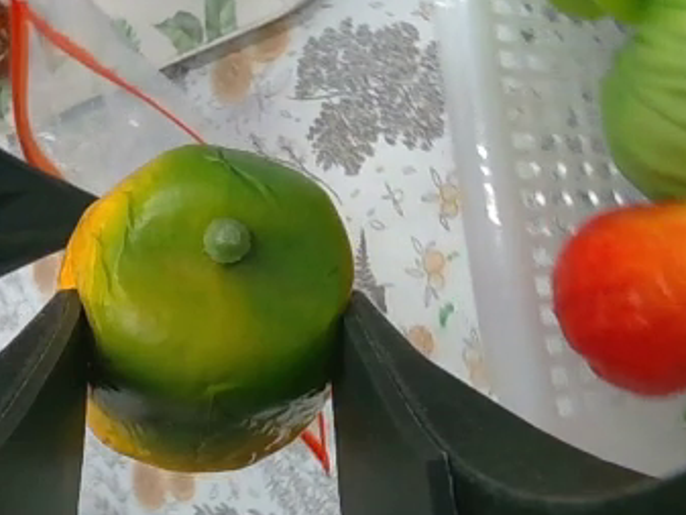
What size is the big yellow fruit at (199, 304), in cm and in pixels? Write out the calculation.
True span ~ 5.6 cm
Edge pixels: (161, 468), (236, 151)
Span in the image = sqrt((236 - 161)**2 + (468 - 151)**2) = 326 px
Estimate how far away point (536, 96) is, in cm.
28.8
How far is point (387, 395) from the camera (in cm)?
9.5
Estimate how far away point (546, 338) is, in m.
0.27
